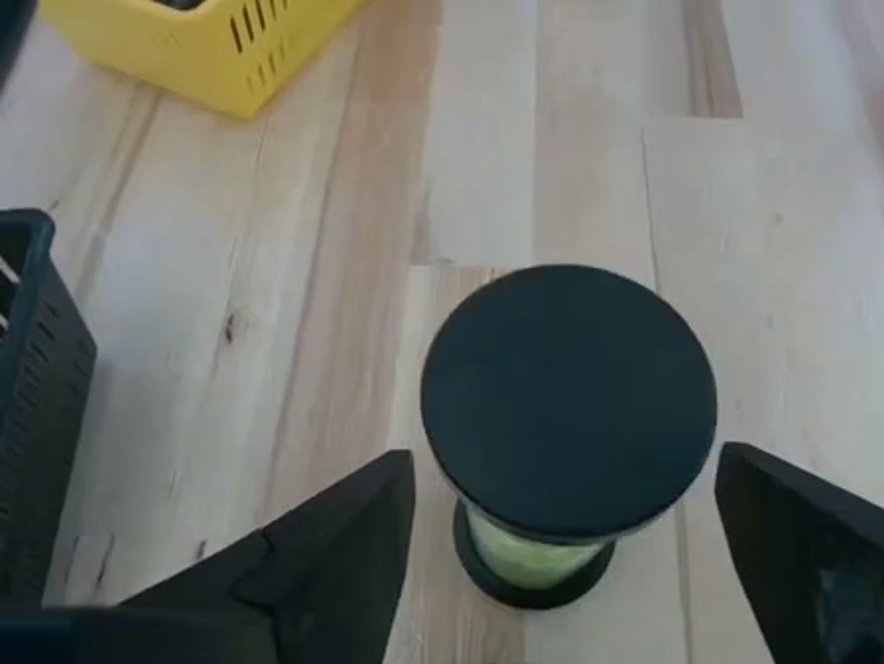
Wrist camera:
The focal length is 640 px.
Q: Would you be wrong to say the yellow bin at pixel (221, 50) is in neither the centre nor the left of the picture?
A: yes
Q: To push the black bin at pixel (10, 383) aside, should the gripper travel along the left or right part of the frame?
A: left
